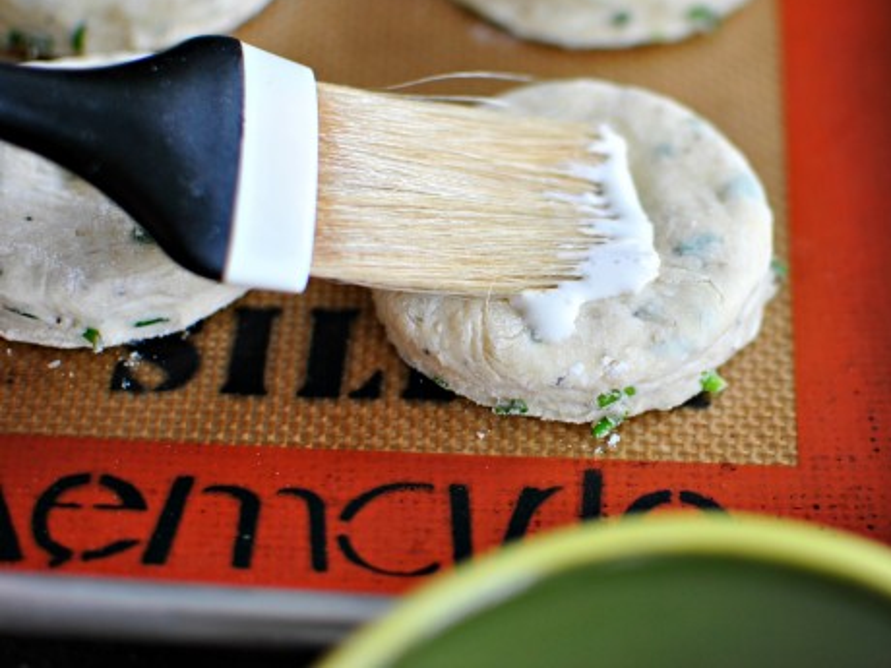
### What's the camera depth reading for the unbaked biscuit dough round at x=628, y=324 in inches? Just the number.
12.9

### Let me know the depth of the brush bristle. I need it in inches. Just the number.
12.7

### How much more distant than the white brush ferrule at x=276, y=177 is point x=845, y=337 in inches? Just the number.
2.0

### How much is the distance from the unbaked biscuit dough round at x=628, y=324 to the white brush ferrule at x=276, y=177 in inches? Just the number.
2.6

